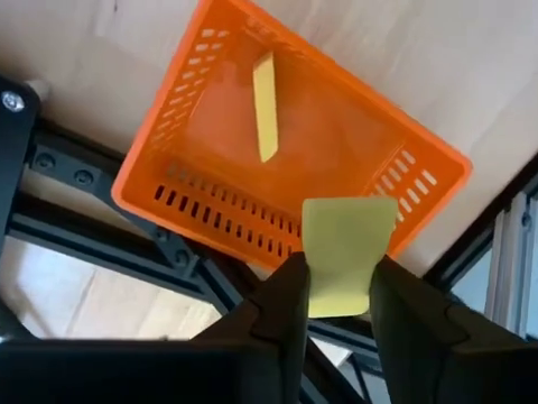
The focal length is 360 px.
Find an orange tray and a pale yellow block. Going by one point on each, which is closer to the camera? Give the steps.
Orange tray: at (195, 184), depth ≈ 23.1 cm
Pale yellow block: at (348, 223), depth ≈ 9.4 cm
Depths: 9.4 < 23.1
Closer to the camera: pale yellow block
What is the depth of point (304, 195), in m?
0.259
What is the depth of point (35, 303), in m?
0.279
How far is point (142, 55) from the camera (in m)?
0.202
